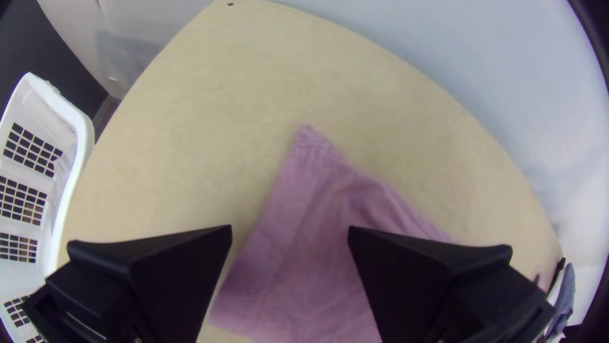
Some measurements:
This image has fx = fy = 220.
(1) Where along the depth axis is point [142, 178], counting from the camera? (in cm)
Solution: ~14.1 cm
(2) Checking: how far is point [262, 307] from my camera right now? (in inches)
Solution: ~5.2 in
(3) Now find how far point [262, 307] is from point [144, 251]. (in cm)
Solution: ~11.1 cm
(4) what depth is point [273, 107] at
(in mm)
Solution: ~166 mm
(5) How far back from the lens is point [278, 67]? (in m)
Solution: ~0.175 m
